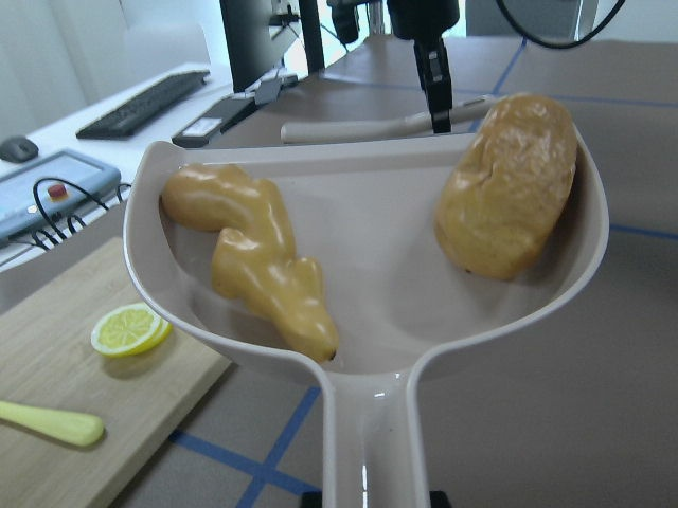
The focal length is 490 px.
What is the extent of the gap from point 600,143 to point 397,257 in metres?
0.602

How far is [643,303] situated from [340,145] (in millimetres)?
338

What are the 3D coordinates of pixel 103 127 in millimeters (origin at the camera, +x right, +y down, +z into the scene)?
(-547, -300, 1140)

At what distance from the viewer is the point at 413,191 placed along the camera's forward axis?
9.99 inches

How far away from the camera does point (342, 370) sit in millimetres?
215

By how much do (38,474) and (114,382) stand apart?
8.2cm

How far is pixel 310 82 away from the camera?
3.517 feet

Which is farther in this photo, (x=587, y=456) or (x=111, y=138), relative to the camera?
(x=111, y=138)

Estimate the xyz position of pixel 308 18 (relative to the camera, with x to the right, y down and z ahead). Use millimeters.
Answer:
(-67, -524, 1081)

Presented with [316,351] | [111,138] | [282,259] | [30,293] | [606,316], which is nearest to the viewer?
[316,351]

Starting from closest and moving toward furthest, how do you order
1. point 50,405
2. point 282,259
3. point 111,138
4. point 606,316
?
1. point 282,259
2. point 50,405
3. point 606,316
4. point 111,138

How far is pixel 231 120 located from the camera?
98.6cm

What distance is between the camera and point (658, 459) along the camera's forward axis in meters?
0.319

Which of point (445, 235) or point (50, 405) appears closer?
point (445, 235)

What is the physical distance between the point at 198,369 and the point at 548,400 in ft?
0.887

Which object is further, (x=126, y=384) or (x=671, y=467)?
(x=126, y=384)

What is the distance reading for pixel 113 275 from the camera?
20.31 inches

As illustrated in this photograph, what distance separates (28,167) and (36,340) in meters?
0.688

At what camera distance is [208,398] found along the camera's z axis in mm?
393

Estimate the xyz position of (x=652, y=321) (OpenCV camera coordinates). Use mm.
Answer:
(266, 55, 418)

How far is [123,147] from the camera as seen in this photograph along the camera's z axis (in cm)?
108.8

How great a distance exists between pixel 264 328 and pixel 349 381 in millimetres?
75

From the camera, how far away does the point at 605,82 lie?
2.989 ft
